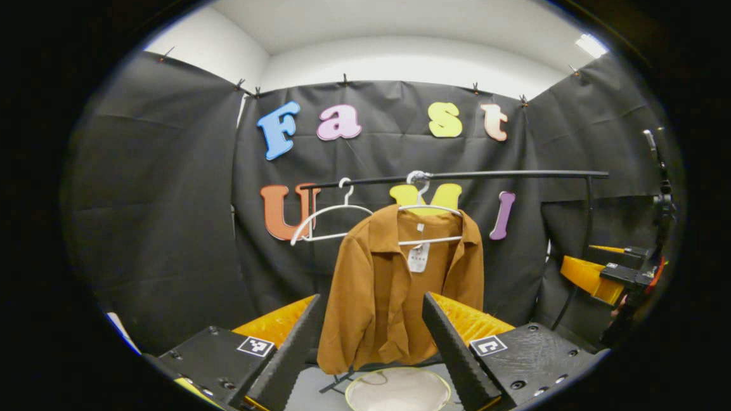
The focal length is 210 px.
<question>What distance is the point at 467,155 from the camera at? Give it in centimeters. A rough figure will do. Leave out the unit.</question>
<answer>84</answer>
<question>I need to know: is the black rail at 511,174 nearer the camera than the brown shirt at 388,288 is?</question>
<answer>yes</answer>
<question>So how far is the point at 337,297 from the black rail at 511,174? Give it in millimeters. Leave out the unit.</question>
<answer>466</answer>
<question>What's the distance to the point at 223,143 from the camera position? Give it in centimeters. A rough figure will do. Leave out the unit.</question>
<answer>85</answer>
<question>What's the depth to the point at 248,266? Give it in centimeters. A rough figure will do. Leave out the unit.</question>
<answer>88</answer>
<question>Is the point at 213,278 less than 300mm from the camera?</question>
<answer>no</answer>
